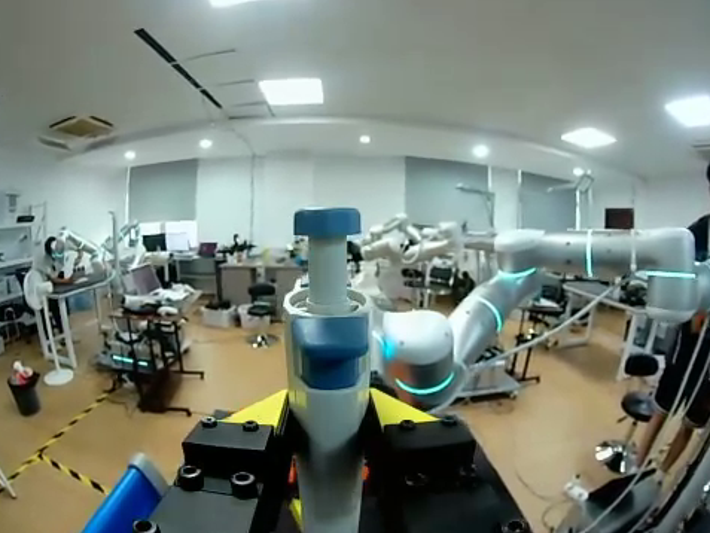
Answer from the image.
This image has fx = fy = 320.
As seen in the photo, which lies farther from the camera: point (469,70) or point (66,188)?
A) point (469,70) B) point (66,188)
B) point (66,188)

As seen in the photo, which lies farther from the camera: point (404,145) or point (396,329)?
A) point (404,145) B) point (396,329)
A) point (404,145)

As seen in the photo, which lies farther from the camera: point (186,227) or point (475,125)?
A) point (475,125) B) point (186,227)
B) point (186,227)

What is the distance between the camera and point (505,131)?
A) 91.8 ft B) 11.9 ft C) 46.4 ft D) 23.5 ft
B) 11.9 ft

